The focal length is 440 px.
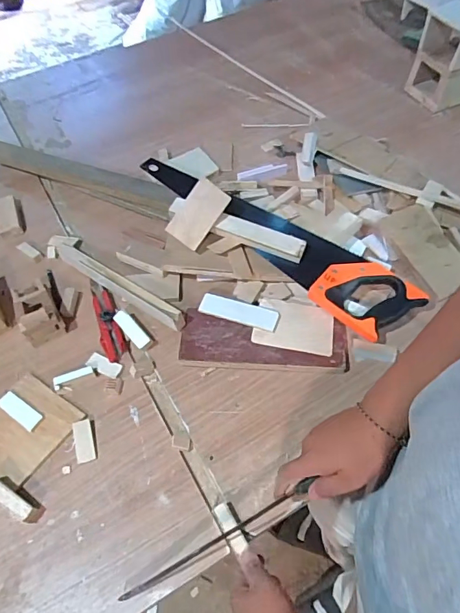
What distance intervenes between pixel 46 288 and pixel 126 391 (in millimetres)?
232

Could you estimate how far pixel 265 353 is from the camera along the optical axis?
64.0 cm

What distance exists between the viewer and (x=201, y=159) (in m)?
0.903

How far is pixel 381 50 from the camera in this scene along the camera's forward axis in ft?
3.774

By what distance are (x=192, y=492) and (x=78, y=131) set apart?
83.6 centimetres

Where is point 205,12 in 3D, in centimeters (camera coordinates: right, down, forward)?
(-13.0, -156.9, 236.0)

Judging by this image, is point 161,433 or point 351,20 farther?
point 351,20

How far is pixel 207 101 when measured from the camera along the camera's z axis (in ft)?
3.524

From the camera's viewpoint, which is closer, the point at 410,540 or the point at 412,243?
the point at 410,540

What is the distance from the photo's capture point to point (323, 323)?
67.4cm

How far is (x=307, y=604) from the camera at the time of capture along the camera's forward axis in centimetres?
106.6

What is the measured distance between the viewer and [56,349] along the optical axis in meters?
0.683

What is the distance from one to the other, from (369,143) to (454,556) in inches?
32.54

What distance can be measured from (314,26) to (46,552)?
1.349 metres

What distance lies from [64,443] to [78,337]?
168 mm

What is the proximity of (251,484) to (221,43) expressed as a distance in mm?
1147

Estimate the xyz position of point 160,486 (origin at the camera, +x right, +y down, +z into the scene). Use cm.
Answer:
(-8.8, 22.9, 56.0)

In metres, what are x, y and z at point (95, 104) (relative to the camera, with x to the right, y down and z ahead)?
(-0.327, -0.491, 1.076)

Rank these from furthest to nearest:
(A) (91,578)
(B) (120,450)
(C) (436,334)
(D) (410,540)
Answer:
(B) (120,450) → (A) (91,578) → (C) (436,334) → (D) (410,540)

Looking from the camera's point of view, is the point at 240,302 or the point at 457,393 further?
the point at 240,302

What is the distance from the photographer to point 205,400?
62.8cm

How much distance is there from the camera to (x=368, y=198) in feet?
2.710

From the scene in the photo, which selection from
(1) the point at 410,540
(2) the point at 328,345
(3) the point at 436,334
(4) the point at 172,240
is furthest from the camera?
(4) the point at 172,240
